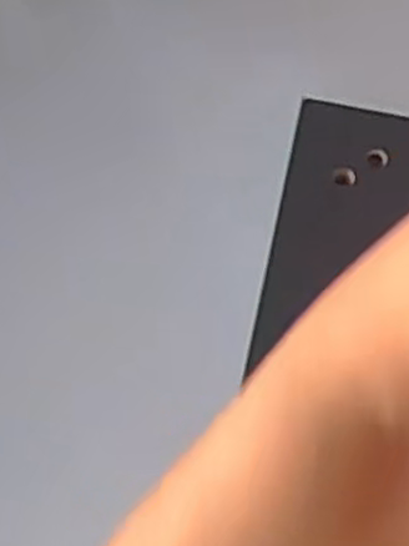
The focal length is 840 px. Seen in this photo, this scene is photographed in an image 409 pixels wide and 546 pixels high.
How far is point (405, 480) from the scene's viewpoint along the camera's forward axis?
22.1 cm

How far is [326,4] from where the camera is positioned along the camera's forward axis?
62.2 cm

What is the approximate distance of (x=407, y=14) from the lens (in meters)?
0.60

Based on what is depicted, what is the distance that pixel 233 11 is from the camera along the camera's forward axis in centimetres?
62.1

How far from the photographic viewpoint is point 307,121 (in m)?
0.55

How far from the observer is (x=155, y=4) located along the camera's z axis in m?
0.62
